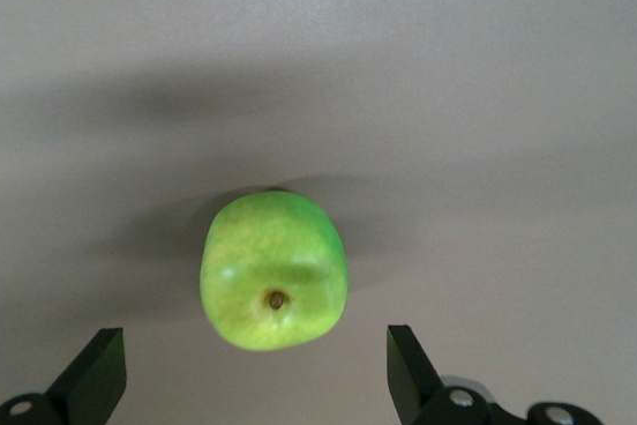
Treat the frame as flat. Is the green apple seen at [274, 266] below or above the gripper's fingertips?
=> Above.
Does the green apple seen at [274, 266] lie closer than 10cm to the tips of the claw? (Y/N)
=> Y.
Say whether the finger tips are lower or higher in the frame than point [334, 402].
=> Higher.
